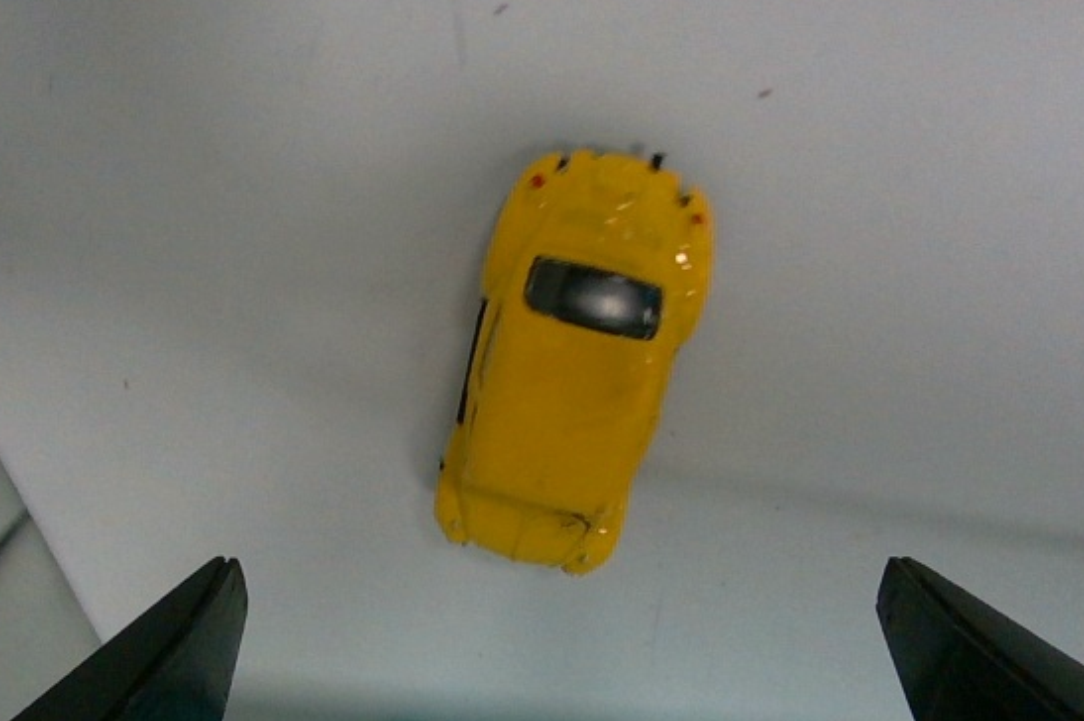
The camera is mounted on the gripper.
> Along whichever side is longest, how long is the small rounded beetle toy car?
Roughly 9.8 centimeters.
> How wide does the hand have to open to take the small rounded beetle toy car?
It's about 4.1 centimeters across.
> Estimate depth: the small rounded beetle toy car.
15.3 centimeters.
